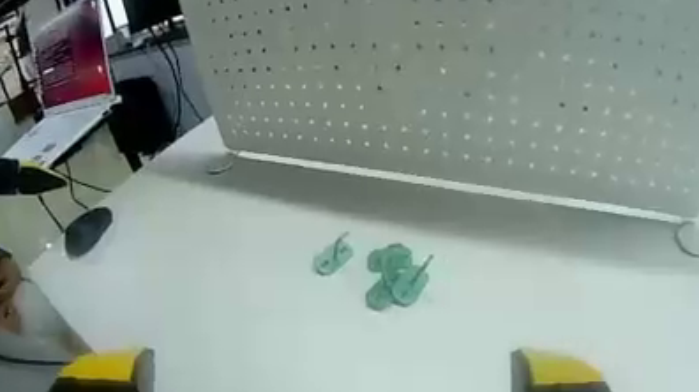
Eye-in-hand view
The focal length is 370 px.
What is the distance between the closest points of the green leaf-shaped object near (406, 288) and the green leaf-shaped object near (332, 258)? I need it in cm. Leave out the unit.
6.2
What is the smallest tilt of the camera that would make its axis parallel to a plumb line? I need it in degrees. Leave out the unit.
53
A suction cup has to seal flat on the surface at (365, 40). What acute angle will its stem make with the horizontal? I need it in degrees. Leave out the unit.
1
